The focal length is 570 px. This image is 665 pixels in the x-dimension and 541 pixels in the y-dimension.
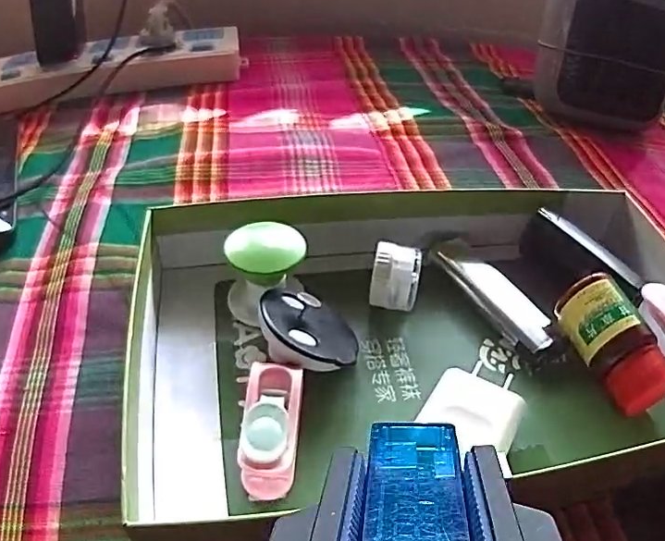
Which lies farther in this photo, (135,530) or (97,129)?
(97,129)

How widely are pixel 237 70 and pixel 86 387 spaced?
12.15 inches

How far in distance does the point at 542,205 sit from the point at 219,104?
0.25m

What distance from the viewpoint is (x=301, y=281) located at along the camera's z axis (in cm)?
25.8

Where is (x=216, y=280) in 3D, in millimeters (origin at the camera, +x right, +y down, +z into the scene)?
(-53, 4, 257)

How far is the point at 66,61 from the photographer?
1.371ft

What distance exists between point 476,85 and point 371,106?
11.8cm

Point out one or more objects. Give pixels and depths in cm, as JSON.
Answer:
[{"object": "white charger", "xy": [471, 411], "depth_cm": 18.3}, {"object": "blue USB stick", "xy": [415, 512], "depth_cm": 10.2}, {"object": "green knob", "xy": [264, 253], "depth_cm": 22.5}, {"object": "power strip", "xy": [96, 73], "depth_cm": 40.8}, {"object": "black disc", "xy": [309, 332], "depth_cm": 21.0}, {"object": "red-capped bottle", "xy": [614, 337], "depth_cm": 20.3}]

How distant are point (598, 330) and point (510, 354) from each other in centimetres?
4.0

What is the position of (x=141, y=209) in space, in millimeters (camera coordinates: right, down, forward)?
(-105, -34, 298)

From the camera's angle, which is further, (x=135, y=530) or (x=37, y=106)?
(x=37, y=106)

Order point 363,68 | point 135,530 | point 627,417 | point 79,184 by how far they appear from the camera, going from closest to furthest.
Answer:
1. point 135,530
2. point 627,417
3. point 79,184
4. point 363,68

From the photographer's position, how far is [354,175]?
1.100 feet

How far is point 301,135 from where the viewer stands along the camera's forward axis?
0.37 meters

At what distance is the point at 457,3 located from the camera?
549 mm

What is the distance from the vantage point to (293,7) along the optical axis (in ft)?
1.79

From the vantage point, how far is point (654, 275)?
10.03 inches

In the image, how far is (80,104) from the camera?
0.41 m
